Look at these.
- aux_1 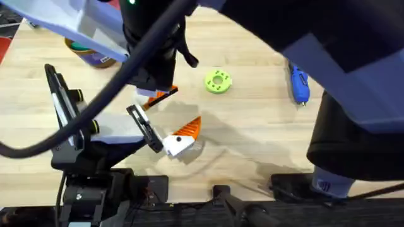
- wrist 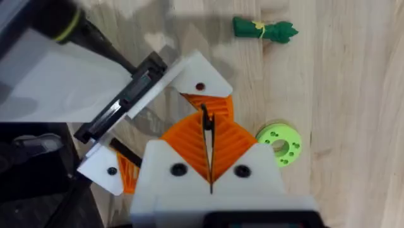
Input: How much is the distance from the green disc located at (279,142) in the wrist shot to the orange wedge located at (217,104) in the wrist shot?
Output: 262 mm
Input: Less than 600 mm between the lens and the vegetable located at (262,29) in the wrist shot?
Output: Yes
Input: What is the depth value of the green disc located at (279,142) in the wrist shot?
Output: 454 mm
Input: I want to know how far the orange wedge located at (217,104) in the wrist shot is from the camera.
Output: 238 mm
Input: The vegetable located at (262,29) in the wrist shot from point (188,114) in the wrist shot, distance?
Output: 189 mm
